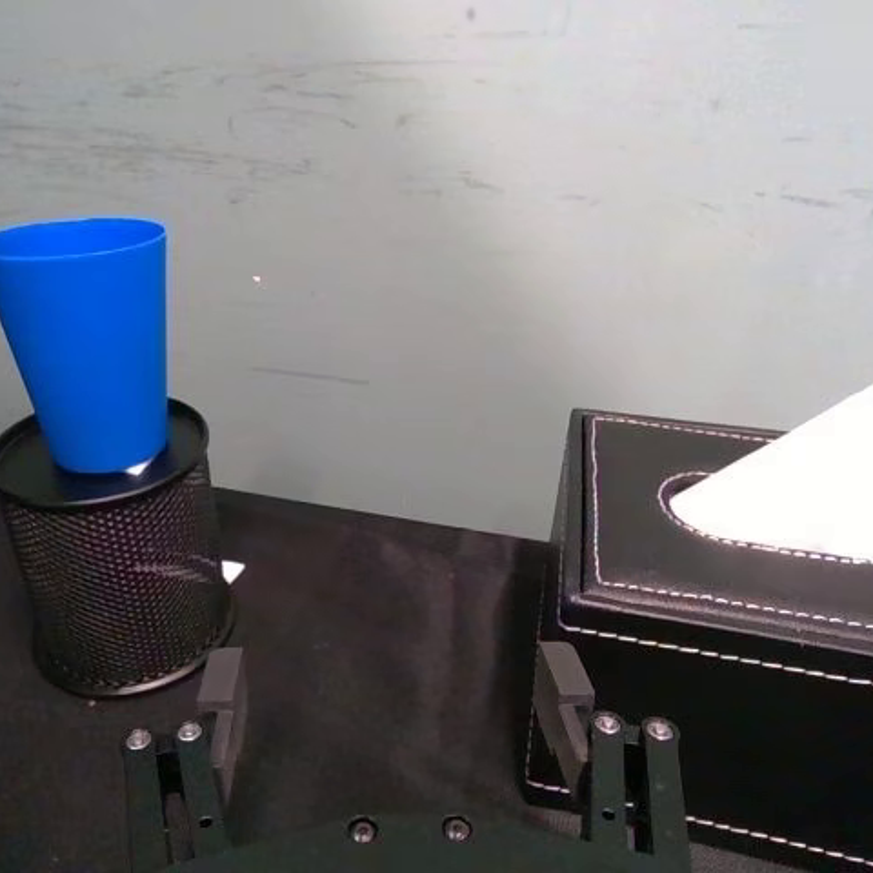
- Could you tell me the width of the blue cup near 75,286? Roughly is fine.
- 2 in
